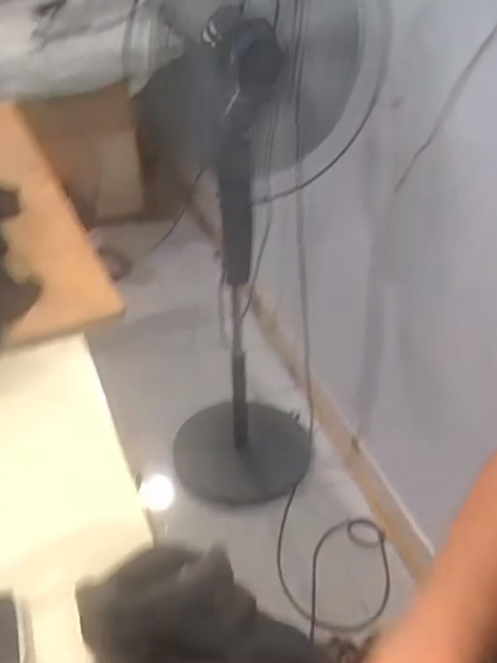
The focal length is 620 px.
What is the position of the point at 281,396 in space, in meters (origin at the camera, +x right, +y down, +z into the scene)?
(0.094, 0.191, 1.802)

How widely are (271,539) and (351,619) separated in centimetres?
34.5

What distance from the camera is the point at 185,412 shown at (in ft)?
5.88

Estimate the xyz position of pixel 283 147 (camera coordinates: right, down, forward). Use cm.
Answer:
(6.7, -35.8, 129.6)

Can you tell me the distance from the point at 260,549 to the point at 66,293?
904 mm

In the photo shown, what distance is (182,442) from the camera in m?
1.54

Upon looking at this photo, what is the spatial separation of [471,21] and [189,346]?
1032 mm

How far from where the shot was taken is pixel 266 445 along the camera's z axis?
161.9 cm

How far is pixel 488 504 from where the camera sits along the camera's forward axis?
1.305 ft

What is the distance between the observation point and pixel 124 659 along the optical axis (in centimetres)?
42.5

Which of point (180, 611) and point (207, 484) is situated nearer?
point (180, 611)

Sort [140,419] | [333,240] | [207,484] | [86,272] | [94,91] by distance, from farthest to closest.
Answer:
[94,91] > [140,419] > [207,484] > [333,240] > [86,272]

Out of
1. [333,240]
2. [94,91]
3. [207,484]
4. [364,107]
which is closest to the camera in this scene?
[364,107]

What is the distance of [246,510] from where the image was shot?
61.39 inches

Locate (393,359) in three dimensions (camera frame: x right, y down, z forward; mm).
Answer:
(338, 71, 1487)

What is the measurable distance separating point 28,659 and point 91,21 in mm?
2118

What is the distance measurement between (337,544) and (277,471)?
0.881ft

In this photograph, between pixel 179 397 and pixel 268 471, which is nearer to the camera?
pixel 268 471

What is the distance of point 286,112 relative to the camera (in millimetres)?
1180

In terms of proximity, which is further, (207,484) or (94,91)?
(94,91)

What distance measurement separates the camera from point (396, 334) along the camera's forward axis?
1435 millimetres

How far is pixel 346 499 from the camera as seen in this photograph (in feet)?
5.28

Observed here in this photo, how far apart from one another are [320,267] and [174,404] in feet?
2.01
